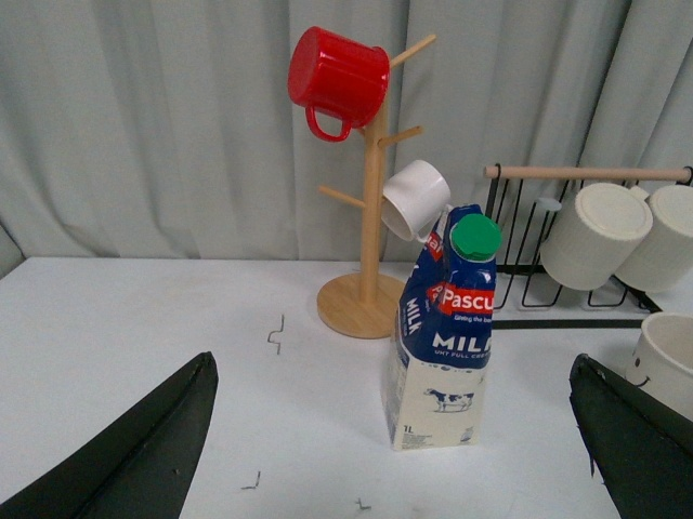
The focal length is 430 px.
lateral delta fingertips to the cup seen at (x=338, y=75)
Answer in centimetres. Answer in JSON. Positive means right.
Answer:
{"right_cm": -1.5}
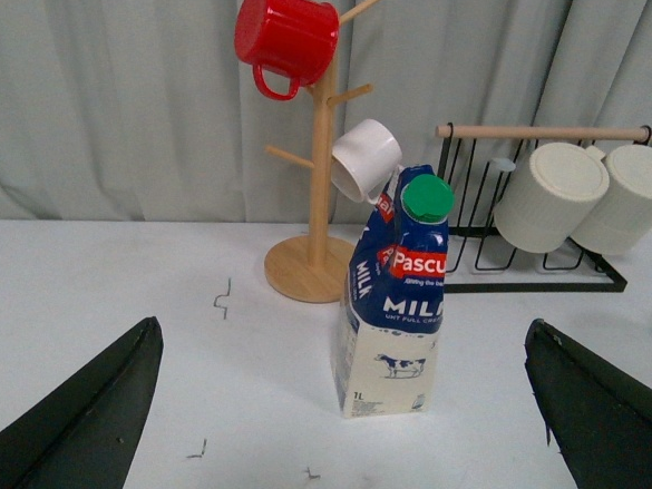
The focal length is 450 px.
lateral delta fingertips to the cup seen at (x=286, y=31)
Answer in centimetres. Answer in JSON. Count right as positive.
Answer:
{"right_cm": -1.5}
